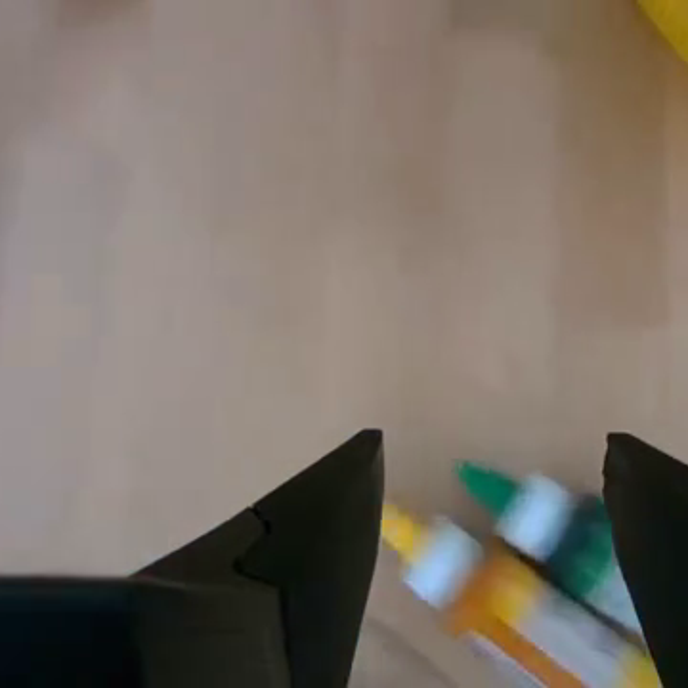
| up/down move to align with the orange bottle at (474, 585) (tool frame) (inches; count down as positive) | 3.5 |
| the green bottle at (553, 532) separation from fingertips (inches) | 4.5 |
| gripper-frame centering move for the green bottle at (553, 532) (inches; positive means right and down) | [1.2, 3.0] |
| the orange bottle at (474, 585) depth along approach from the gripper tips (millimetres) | 71 |
